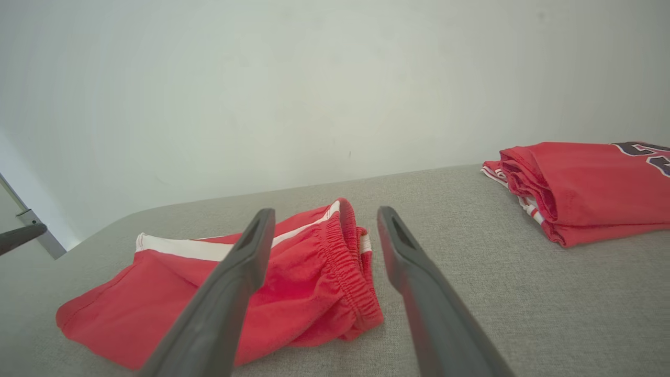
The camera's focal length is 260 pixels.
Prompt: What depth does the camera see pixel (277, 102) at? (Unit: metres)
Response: That's 0.60 metres.

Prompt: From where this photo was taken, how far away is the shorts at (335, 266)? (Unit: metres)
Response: Looks like 0.17 metres.

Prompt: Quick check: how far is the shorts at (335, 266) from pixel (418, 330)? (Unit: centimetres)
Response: Straight line: 11 centimetres.

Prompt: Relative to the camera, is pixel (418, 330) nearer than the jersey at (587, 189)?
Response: Yes.

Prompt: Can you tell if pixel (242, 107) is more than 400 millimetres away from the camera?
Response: Yes.

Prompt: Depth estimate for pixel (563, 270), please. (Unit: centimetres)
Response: Somewhere near 21 centimetres.

